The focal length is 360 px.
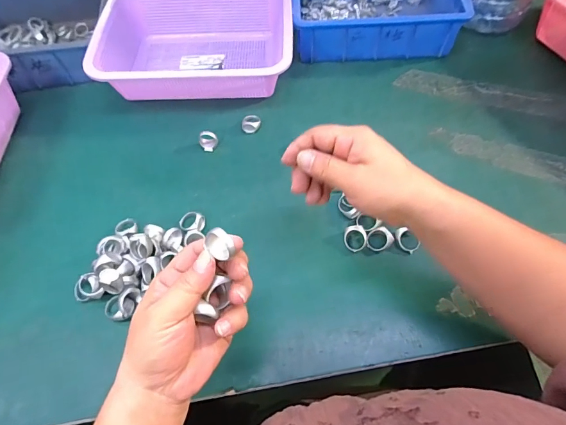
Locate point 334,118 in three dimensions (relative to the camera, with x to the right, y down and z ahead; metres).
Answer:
(0.069, -0.127, 0.482)

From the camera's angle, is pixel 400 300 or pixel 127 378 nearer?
pixel 127 378

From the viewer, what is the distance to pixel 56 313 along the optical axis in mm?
374

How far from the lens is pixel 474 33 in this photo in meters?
0.550

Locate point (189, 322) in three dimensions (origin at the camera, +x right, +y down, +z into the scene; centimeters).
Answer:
(-6.4, 7.4, 25.4)

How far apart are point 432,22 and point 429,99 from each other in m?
0.101

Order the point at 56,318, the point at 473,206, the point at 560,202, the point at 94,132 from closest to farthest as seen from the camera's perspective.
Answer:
the point at 473,206 → the point at 56,318 → the point at 560,202 → the point at 94,132

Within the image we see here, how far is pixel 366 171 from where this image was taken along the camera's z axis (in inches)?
10.67

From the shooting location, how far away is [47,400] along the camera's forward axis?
1.101ft

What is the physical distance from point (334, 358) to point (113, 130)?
398mm

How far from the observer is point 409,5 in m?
0.577

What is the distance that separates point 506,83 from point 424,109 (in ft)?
0.453

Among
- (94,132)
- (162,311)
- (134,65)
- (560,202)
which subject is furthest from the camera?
(134,65)

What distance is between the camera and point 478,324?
14.16 inches

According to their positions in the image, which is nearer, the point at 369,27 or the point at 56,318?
the point at 56,318

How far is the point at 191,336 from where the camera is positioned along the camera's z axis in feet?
0.843

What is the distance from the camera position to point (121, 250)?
379 mm

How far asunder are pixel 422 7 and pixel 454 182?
33.1 cm

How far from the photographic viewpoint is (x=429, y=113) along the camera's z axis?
47.9 centimetres

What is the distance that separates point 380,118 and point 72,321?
427mm

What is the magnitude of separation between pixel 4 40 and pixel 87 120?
23.7cm

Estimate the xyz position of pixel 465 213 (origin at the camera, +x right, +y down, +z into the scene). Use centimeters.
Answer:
(13.1, 0.0, 26.5)

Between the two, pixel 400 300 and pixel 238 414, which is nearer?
pixel 400 300
